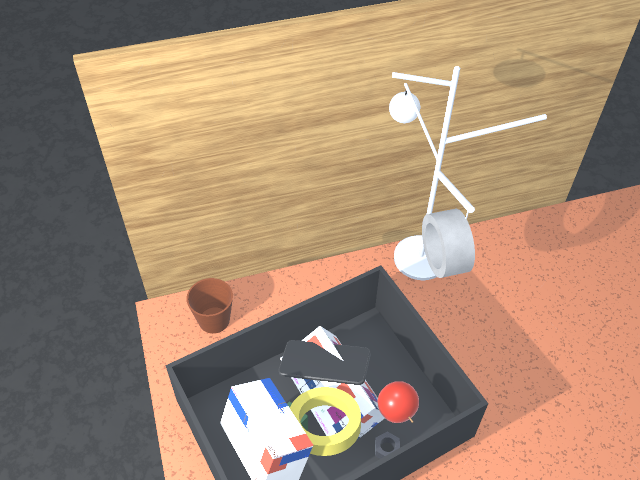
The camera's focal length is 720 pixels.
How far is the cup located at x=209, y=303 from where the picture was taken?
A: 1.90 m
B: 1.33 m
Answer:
B
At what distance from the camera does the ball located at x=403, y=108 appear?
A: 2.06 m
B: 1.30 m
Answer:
B
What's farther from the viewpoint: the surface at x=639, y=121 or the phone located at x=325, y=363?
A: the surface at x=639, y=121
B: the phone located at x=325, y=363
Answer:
A
